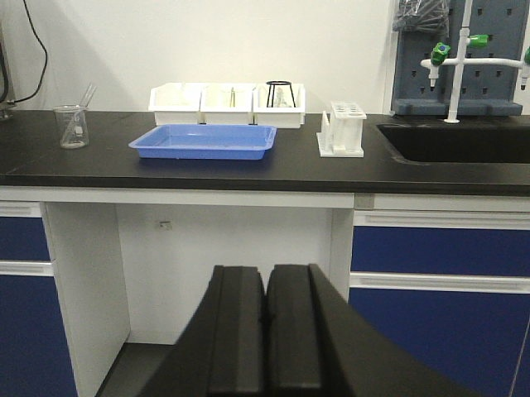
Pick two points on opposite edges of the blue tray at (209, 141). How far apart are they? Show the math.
True size ≈ 32.5 cm
Edge pixels: (135, 140), (272, 142)
Apparent size = sqrt((272 - 135)^2 + (142 - 140)^2) = 137 px
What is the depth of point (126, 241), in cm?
128.1
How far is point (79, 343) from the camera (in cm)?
105.8
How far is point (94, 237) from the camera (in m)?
1.115
